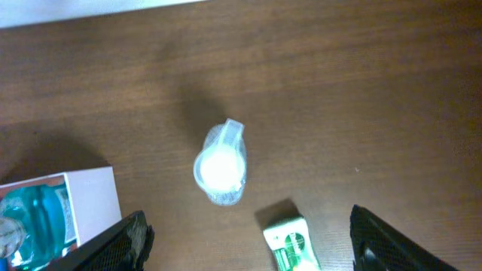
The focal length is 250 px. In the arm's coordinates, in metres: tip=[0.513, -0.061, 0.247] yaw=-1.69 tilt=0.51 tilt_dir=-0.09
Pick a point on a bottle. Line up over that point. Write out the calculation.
Bottle: pixel (38, 230)
Going straight down, the gripper lands at: (243, 174)
Error right in the image ≈ -0.185 m
Error up in the image ≈ -0.042 m
Image right, in the arm's axes = (cos(yaw), sin(yaw)) = (cos(-1.69), sin(-1.69)) = (-0.119, -0.993)
Image up, in the arm's axes = (-sin(yaw), cos(yaw)) = (0.993, -0.119)
Move = error right × image right + error up × image up = -0.185 × (-0.119, -0.993) + (-0.042) × (0.993, -0.119) = (-0.020, 0.189) m
Goal = tip + move = (0.513, -0.061) + (-0.020, 0.189) = (0.493, 0.128) m
Distance to move = √((-0.020)² + 0.189²) = 0.190 m
Lined up to begin with (within 0.02 m)? 0.190 ≥ 0.02, so no
